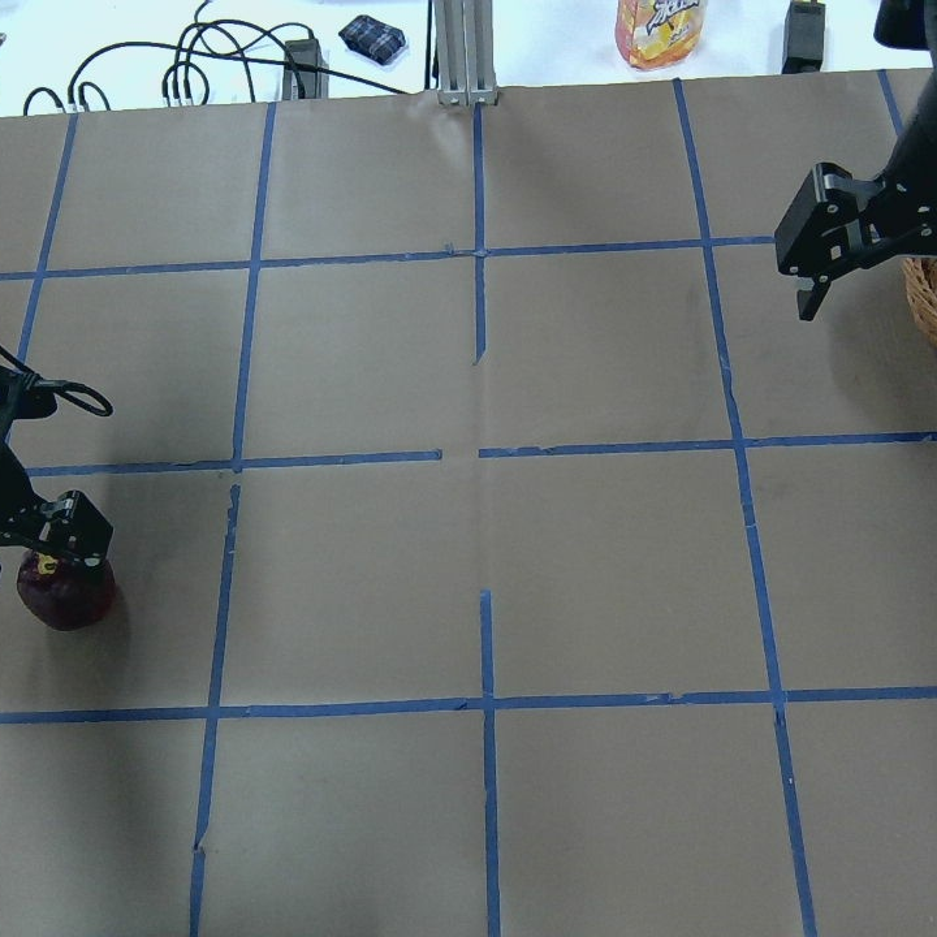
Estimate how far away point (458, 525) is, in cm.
85.7
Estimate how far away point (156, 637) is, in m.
0.829
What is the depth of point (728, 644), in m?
0.797
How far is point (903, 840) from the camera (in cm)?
72.5
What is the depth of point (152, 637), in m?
0.829
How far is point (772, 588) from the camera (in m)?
0.812
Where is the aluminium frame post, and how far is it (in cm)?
(466, 73), 102.7 cm
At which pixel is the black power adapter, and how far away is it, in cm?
(804, 24), 116.1 cm
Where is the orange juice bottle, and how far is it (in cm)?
(650, 34), 114.3 cm
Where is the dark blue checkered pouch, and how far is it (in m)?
(376, 40), 1.206 m
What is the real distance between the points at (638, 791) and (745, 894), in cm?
10.9
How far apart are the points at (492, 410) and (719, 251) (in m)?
0.303
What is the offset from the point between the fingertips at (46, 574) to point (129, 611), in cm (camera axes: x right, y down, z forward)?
5.2, 4.0, 5.3
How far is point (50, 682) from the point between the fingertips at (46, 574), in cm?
10.3
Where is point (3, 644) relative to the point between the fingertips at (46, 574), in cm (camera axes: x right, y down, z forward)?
-6.1, 7.0, 4.7
